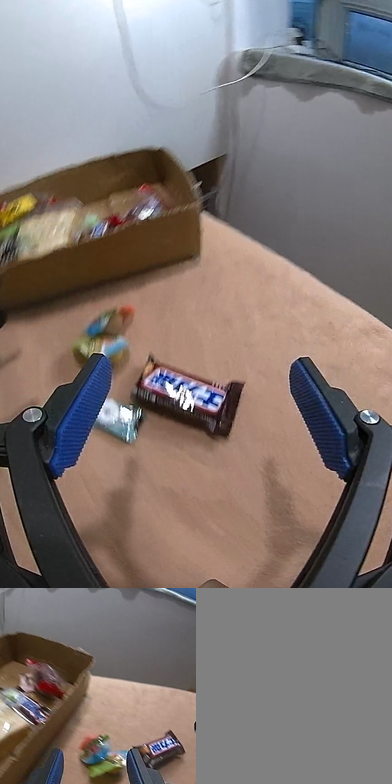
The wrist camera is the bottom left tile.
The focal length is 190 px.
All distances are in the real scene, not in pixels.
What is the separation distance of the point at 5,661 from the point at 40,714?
0.153m

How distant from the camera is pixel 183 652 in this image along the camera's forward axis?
0.806m

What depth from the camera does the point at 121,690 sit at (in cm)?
33.8

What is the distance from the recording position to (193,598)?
1.378 meters

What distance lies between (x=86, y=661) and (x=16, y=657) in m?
0.144

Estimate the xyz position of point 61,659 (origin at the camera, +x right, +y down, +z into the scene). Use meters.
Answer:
(-0.058, -0.044, 0.301)

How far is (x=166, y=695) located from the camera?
36.1 centimetres

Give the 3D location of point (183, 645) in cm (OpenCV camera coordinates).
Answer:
(38.7, -19.1, 78.4)

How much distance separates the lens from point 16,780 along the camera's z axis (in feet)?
0.482

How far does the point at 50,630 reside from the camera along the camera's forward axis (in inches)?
27.61

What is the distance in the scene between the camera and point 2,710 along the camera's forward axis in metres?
0.189

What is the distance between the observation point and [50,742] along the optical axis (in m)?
0.215

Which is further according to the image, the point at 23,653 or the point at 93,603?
the point at 93,603

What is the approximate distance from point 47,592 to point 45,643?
1.417ft

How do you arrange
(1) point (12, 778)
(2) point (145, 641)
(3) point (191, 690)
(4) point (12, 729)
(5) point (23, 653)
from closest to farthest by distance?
1. (1) point (12, 778)
2. (4) point (12, 729)
3. (5) point (23, 653)
4. (2) point (145, 641)
5. (3) point (191, 690)

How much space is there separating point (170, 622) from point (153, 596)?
5.27 inches

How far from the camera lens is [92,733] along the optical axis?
24.6 cm

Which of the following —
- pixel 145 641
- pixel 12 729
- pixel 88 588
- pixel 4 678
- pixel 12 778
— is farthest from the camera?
pixel 145 641

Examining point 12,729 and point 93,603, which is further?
point 93,603

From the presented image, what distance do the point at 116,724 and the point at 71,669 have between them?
113mm

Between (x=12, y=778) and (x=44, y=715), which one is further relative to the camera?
(x=44, y=715)

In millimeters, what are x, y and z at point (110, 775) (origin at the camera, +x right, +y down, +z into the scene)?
(15, 101, 198)

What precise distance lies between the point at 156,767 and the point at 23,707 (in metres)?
0.186
